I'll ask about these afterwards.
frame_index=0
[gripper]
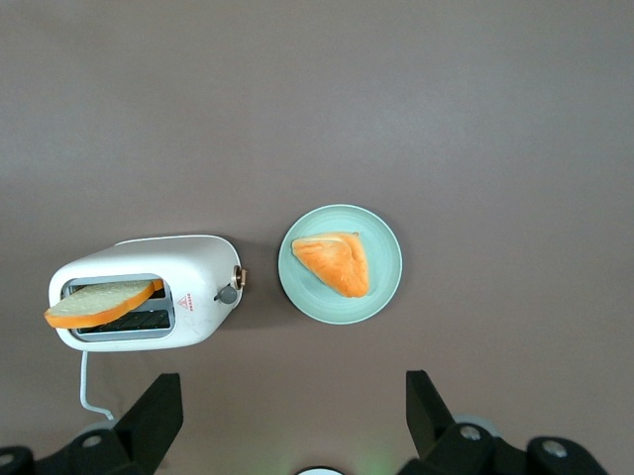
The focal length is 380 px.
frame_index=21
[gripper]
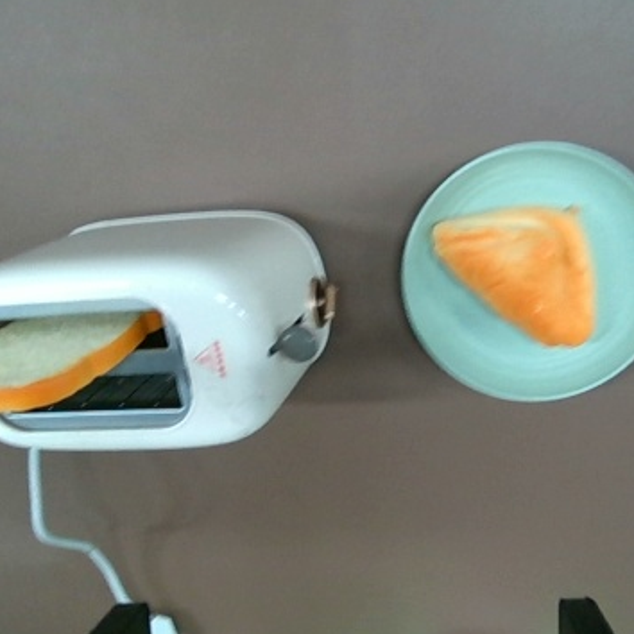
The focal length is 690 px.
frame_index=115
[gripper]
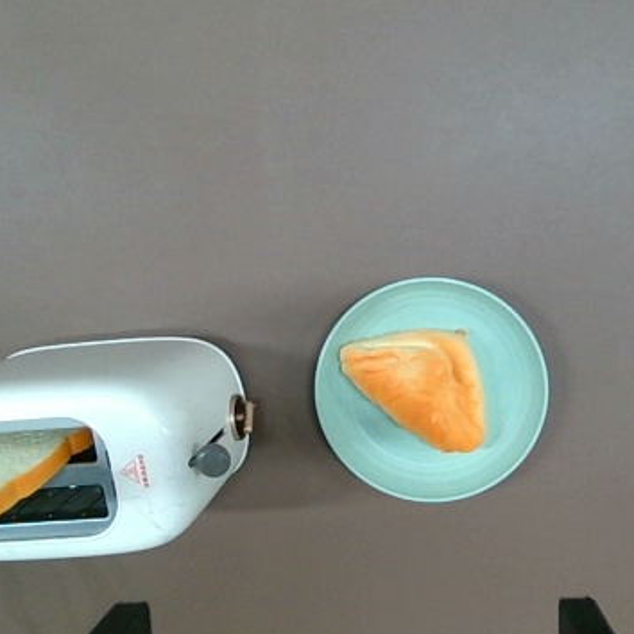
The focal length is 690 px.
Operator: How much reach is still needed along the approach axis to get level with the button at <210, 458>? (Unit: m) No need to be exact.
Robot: 0.32 m
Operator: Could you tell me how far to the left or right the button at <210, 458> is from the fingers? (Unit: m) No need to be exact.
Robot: 0.13 m left
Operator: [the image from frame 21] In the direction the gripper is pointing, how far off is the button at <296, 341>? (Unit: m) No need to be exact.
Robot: 0.28 m
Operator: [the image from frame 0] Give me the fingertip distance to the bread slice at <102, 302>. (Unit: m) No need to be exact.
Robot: 0.40 m
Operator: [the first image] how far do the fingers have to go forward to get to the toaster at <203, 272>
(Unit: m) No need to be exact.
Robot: 0.34 m
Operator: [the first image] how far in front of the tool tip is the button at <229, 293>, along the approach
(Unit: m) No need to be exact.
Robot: 0.35 m
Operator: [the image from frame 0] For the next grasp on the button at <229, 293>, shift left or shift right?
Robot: left
